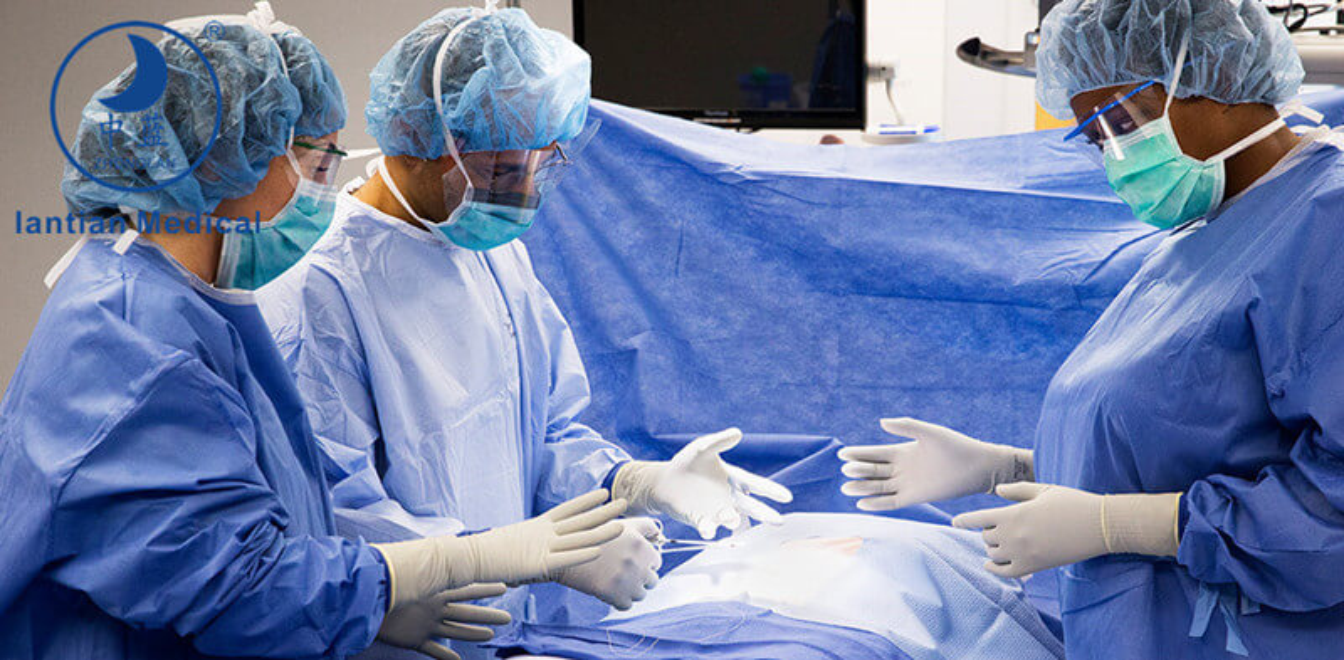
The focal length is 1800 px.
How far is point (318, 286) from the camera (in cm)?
205.6
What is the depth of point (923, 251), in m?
2.694
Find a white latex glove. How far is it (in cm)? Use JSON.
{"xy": [504, 551], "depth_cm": 185.7}
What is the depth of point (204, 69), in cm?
173.1
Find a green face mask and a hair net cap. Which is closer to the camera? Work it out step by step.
Green face mask: pixel (1170, 173), depth ≈ 195.1 cm
Hair net cap: pixel (189, 126), depth ≈ 172.7 cm
Comparison: 172.7 < 195.1
Closer to the camera: hair net cap
